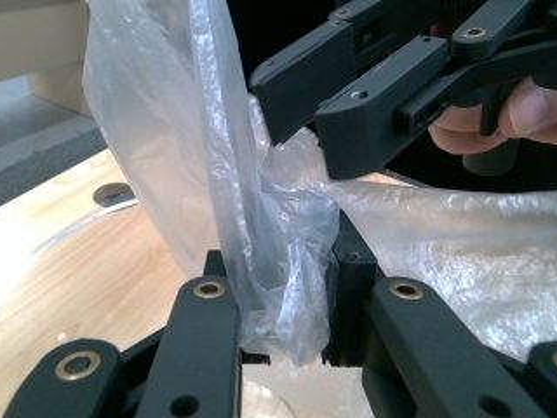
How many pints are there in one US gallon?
8 pints
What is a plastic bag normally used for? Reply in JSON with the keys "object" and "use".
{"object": "plastic bag", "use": "holding, carrying or protecting items"}
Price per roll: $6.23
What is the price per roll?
$6.23
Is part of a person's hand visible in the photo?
Yes, at the right
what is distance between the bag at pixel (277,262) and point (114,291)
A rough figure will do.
The distance is about 29 centimetres.
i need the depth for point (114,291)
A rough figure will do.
Maybe 33 centimetres.
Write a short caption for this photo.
Black gripper holding clear plastic
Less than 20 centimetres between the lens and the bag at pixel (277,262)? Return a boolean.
True
